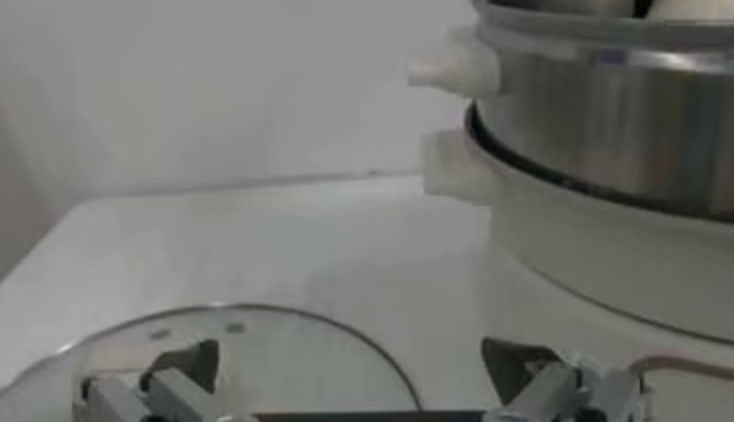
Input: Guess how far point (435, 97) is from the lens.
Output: 682mm
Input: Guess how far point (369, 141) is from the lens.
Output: 702mm
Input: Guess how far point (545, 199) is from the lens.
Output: 305mm
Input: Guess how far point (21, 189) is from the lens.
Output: 716mm
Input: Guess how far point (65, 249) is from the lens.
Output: 607mm
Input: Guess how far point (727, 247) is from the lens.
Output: 257mm
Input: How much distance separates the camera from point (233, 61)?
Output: 664mm
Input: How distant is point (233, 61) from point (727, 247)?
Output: 518mm
